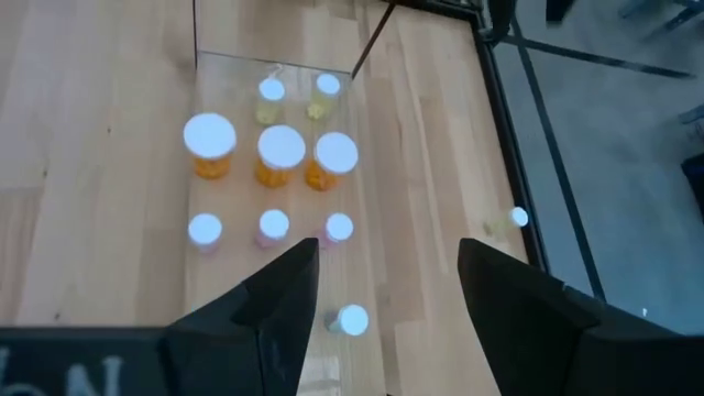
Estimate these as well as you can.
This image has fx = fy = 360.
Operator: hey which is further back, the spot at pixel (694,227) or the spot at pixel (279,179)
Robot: I think the spot at pixel (694,227).
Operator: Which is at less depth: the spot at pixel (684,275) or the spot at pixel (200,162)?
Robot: The nearer one is the spot at pixel (200,162).
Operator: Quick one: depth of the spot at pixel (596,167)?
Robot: I'd estimate 6.5 feet.
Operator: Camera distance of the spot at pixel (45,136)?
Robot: Depth: 1.2 feet.
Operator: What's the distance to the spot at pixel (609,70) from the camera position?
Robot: Looks like 7.8 feet.
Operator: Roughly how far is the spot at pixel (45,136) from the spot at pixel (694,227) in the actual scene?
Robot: The distance is about 9.5 feet.
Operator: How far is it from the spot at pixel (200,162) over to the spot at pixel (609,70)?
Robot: Around 9.5 feet.
